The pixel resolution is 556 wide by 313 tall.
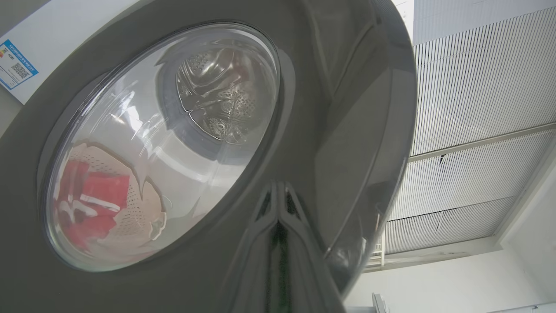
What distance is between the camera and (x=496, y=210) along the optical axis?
2138 mm

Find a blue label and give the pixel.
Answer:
(15, 63)

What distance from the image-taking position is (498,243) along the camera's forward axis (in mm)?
2309

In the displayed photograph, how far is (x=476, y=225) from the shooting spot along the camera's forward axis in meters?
2.304

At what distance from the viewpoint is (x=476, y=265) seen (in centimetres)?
223.2
